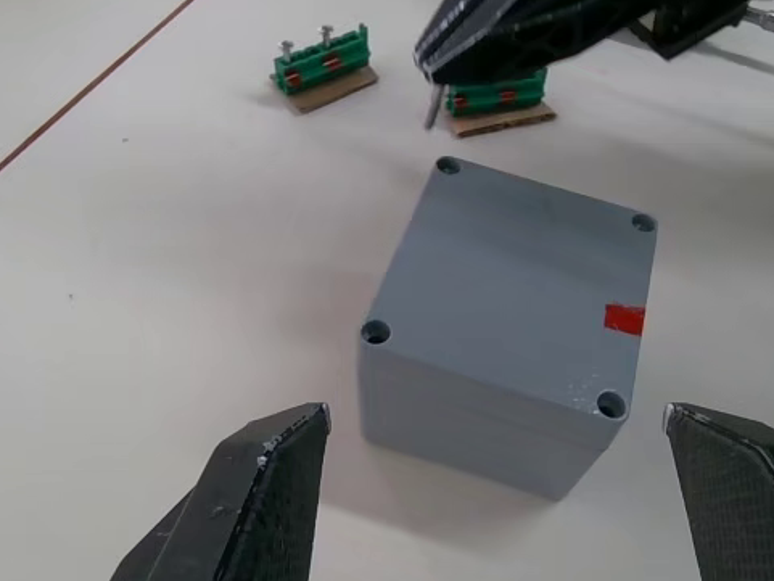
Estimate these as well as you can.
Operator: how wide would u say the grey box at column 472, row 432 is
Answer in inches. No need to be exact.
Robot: ~3 inches
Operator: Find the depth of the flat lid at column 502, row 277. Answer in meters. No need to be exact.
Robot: ~0.18 meters
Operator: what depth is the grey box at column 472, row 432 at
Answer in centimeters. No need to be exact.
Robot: ~18 centimeters
